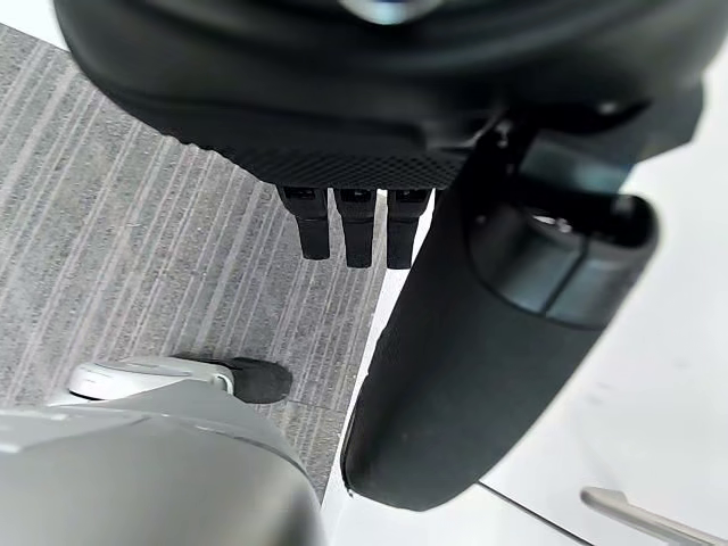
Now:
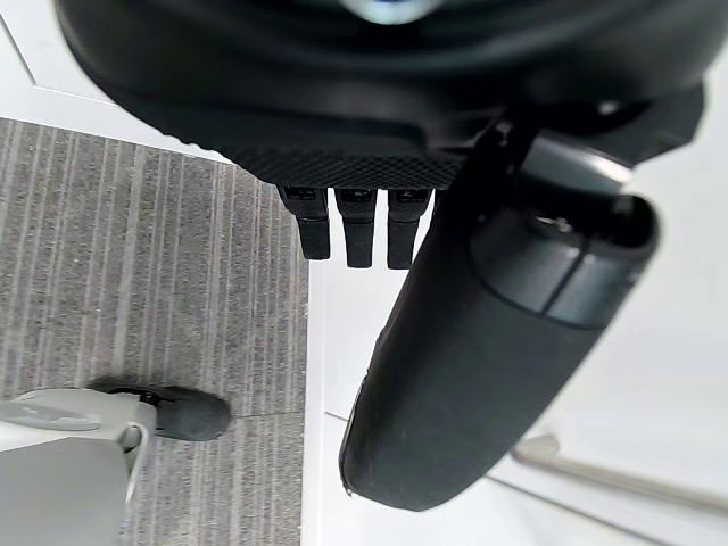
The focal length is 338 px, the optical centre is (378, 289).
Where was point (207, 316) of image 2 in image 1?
[287, 302]
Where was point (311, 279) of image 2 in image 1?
[382, 292]
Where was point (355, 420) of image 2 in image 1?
on the gripper
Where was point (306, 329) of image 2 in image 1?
[366, 337]
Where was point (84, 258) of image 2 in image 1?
[206, 228]
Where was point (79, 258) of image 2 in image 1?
[201, 227]
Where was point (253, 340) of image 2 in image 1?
[319, 334]
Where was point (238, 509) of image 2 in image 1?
hidden
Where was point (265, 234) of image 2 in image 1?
hidden
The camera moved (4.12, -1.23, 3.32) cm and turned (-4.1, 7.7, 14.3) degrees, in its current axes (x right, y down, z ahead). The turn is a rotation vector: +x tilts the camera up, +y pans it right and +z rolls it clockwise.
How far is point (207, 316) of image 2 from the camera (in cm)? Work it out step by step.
Same point in image 1: (287, 302)
Lens distortion: small
Corrected for the turn = (287, 302) rotated by (4.1, -7.7, -14.3) degrees = (240, 307)
Shift in x = 240 - 207 = 33 px
Pixels from centre = 240 - 378 = -138 px
Depth = (focal length × move right - pixels from centre × move ahead) / shift = (338 × 4.12 - (-138) × 3.32) / 33 = (1392.56 - (-458.16)) / 33 = 1850.72 / 33 = 56.1 cm
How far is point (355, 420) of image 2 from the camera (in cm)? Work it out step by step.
Same point in image 1: it moves with the camera, so can't triangulate
Depth by eye ≈ 7.9 cm
